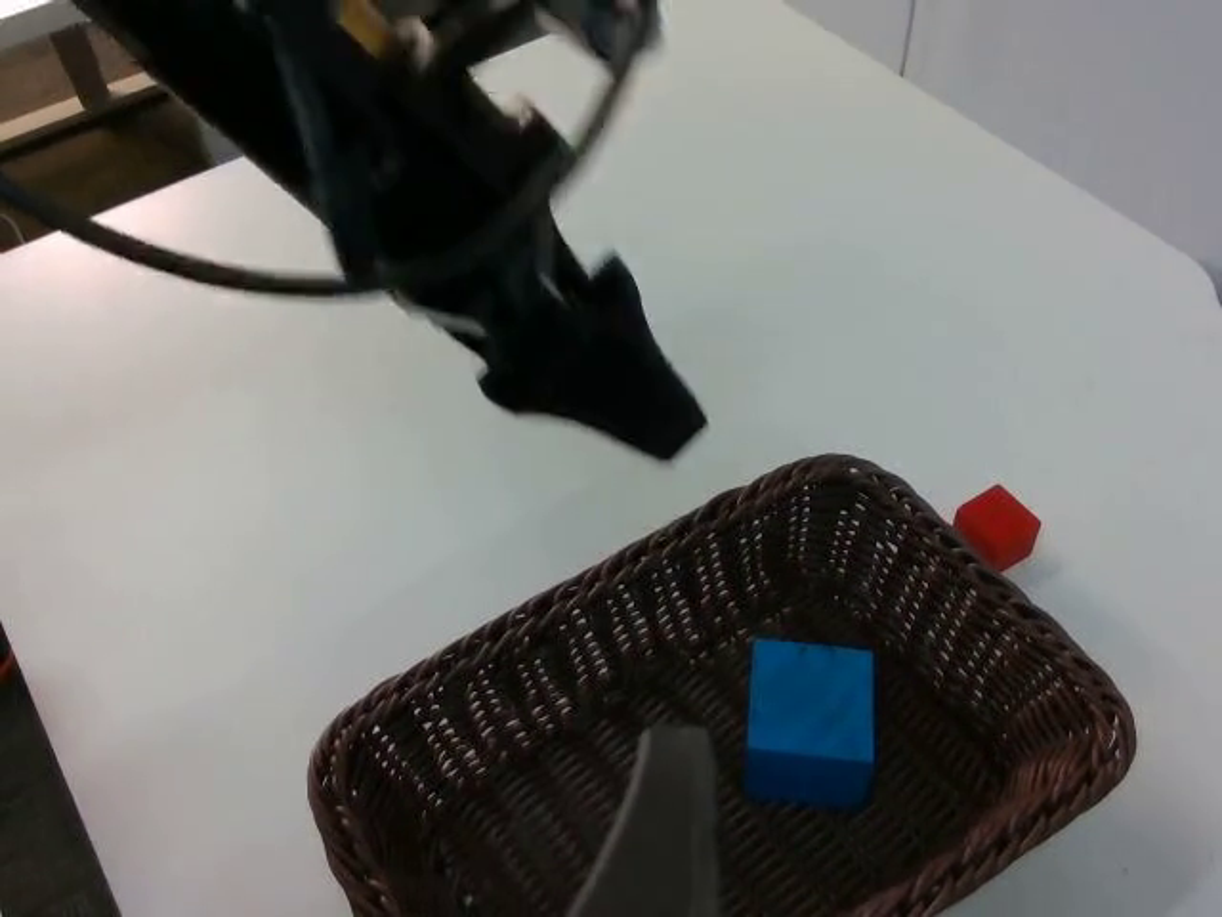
Query: Can I get the width of the small blue block in metres? Reply in plain English.
Result: The small blue block: about 0.048m.
Query: The small blue block at (x=812, y=692) and the basket at (x=468, y=784): distance in metres? Reply in plain English.
Result: Roughly 0.156m.
Query: What's the camera depth reading for the small blue block in metres? Reply in plain English.
Result: About 0.472m.
